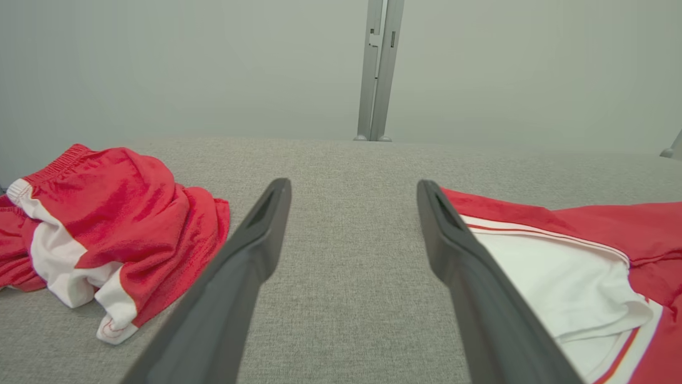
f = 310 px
The surface at (269, 62) has a depth from the camera of 695 millimeters.
The surface at (524, 39) has a depth from the camera of 701 millimeters.
The surface at (64, 85) has a depth from the camera of 687 millimeters.
The surface at (469, 182) has a depth from the camera of 379 millimeters.
The surface at (147, 292) has a depth from the camera of 207 millimeters.
